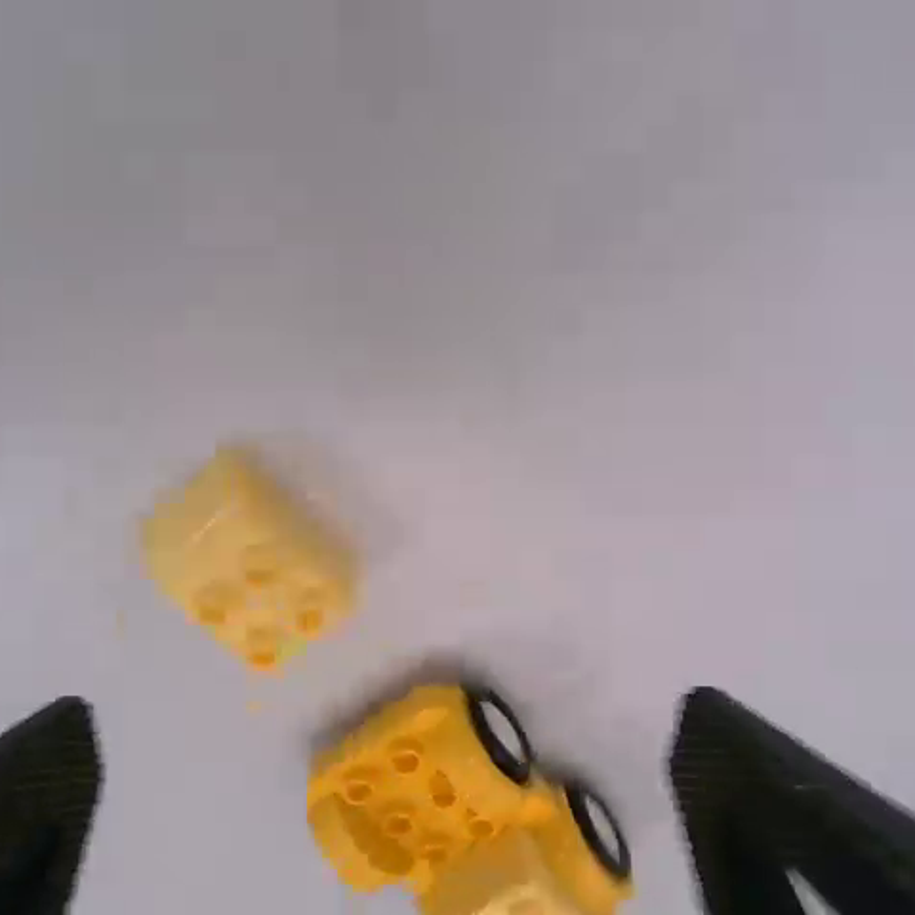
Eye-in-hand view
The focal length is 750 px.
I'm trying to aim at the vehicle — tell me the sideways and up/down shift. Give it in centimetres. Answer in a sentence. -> The lateral and vertical move bringing the gripper in line with the vehicle is 0.8 centimeters to the right and 8.5 centimeters down.
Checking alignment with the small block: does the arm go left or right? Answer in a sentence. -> To bring the tool in line with the small block, nudge it left.
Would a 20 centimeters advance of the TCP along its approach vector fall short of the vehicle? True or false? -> false
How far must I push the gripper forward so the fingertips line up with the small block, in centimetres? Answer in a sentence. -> For the fingertips to be even with the small block, the arm must advance 7.0 centimeters.
